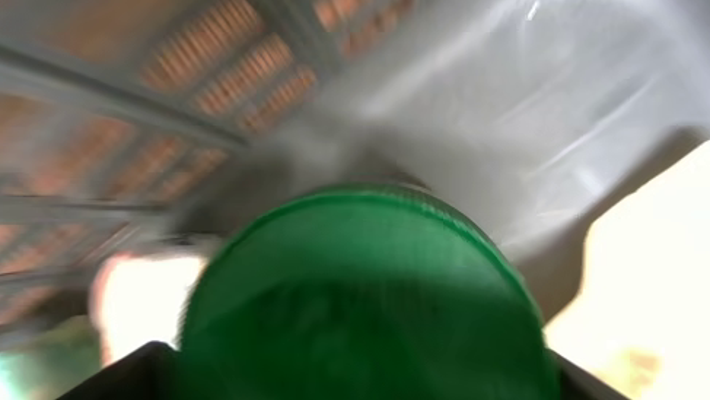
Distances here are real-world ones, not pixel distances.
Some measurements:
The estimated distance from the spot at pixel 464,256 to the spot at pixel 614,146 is 103 millimetres.
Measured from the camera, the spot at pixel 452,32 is 151 millimetres away.
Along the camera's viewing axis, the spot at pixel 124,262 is 121 millimetres out.
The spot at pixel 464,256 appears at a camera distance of 72 millimetres.
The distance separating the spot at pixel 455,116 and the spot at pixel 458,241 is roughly 91 millimetres.
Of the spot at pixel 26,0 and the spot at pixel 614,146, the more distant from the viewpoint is the spot at pixel 614,146.
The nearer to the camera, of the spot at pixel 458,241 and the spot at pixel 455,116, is the spot at pixel 458,241.
